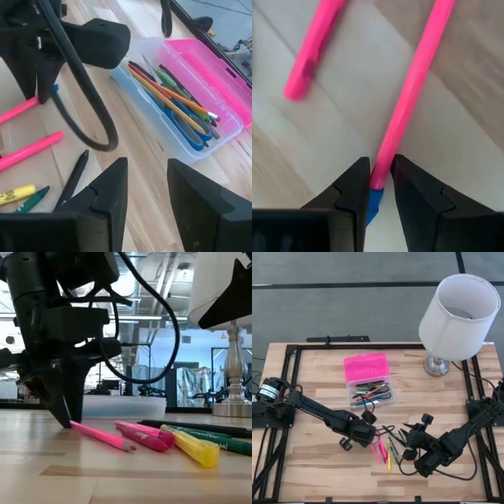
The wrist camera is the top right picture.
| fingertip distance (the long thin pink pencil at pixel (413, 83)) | 1.8 inches |
